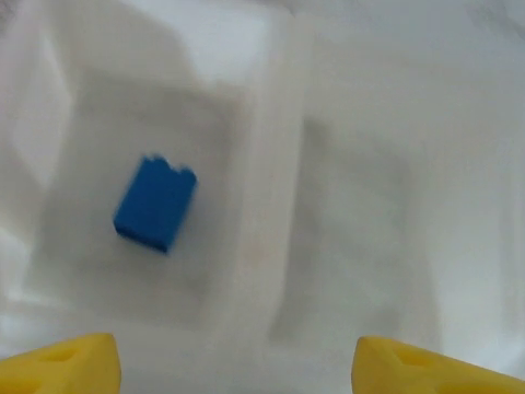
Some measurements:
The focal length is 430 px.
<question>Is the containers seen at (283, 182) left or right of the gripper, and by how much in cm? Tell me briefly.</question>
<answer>Probably 1.9 cm to the right.</answer>
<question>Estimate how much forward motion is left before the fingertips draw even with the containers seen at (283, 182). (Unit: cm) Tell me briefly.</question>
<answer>Around 10.3 cm forward.</answer>
